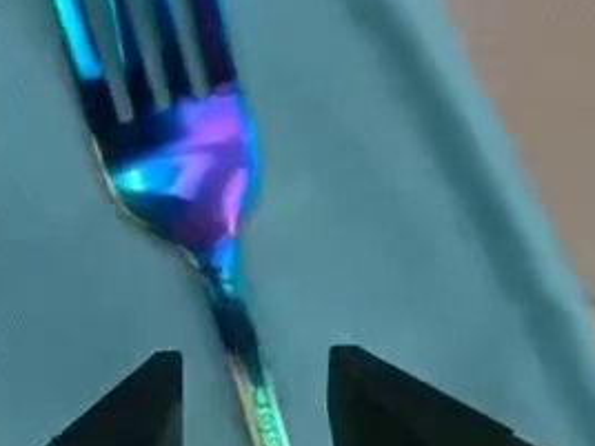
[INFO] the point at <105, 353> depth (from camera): 4.8 inches.
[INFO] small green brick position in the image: Not in frame.
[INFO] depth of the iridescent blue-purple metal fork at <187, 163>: 4.7 inches.
